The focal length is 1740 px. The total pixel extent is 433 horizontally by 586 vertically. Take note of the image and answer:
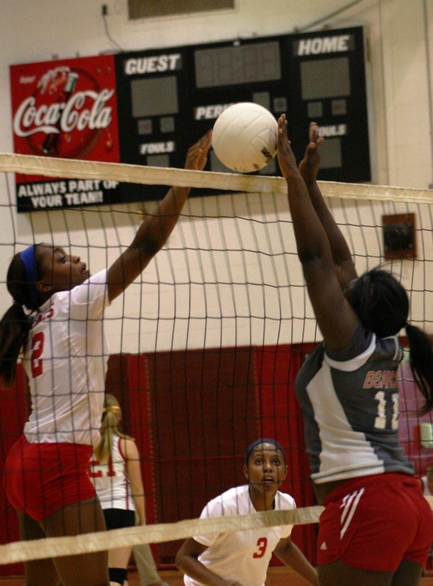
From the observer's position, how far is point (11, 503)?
23.4 feet

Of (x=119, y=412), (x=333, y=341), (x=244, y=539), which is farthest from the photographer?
(x=119, y=412)

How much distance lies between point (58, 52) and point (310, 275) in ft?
44.1

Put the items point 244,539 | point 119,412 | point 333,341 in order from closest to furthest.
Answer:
1. point 333,341
2. point 244,539
3. point 119,412

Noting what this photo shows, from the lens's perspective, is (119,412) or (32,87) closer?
(119,412)

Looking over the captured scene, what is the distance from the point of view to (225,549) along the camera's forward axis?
9.03m

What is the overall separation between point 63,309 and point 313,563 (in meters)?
9.78

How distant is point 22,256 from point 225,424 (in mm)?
10554

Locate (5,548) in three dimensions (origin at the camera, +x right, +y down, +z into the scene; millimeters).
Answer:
(-838, 1016, 6902)

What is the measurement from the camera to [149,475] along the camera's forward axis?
57.3 ft

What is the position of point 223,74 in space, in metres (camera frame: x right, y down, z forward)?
(0.07, -2.24, 17.83)

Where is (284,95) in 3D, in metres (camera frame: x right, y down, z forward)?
(0.69, -2.00, 17.55)

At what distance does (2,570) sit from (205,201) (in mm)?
4322

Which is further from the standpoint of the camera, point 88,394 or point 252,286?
point 252,286

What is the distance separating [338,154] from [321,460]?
37.6 feet

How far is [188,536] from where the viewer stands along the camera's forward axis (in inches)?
293

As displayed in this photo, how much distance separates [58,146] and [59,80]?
73 centimetres

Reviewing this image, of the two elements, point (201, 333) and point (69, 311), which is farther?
point (201, 333)

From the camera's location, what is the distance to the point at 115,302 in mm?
18234

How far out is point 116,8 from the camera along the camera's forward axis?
1900 centimetres

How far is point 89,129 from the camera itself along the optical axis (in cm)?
1844

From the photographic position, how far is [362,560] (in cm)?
571

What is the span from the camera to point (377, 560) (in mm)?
5699
